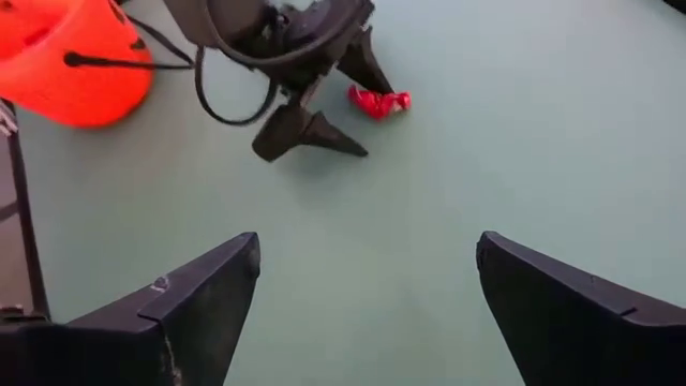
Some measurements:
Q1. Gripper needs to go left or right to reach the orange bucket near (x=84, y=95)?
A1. The orange bucket near (x=84, y=95)? left.

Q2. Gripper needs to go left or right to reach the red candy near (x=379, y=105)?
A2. The red candy near (x=379, y=105)? right.

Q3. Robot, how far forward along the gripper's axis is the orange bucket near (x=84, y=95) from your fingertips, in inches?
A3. The orange bucket near (x=84, y=95) is 12.2in ahead.

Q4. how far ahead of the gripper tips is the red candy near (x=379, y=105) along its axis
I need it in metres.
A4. That'd be 0.284m.

